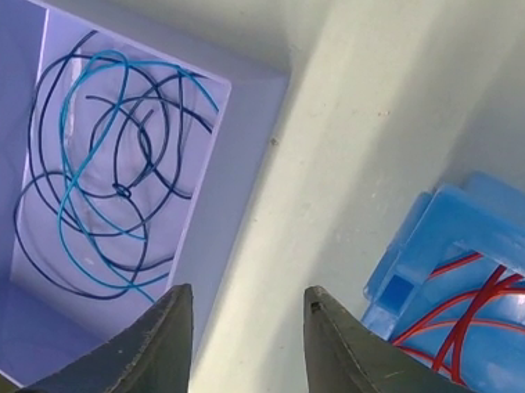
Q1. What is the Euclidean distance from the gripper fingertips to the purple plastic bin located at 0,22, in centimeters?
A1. 24.6 cm

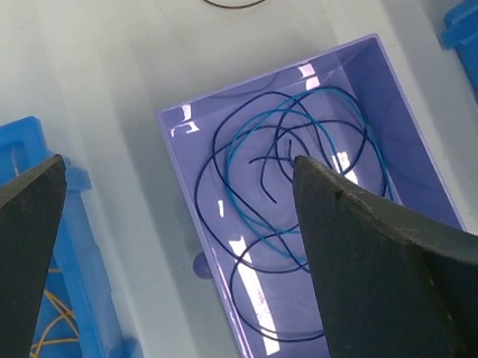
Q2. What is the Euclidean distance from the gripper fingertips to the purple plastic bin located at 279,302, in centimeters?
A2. 24.2 cm

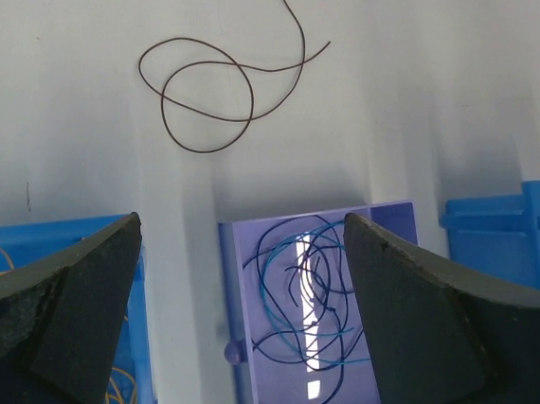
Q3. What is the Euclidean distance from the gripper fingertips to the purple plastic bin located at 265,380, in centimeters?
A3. 26.2 cm

